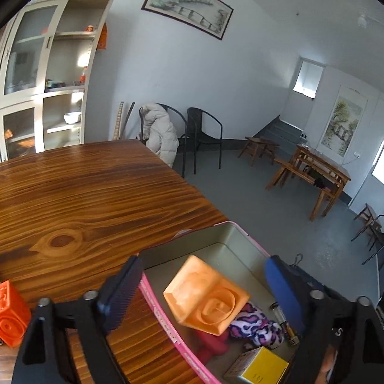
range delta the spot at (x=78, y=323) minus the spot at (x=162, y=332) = -127mm
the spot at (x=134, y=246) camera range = 284mm
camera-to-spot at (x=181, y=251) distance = 276mm
